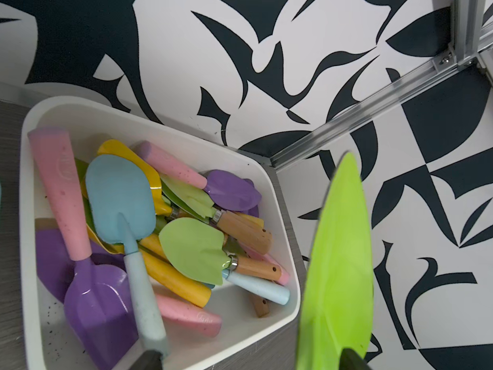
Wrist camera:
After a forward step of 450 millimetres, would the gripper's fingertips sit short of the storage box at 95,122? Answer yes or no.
No.

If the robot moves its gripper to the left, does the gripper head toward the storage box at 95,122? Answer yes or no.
Yes.

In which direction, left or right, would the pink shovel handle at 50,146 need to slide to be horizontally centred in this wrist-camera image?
Right.

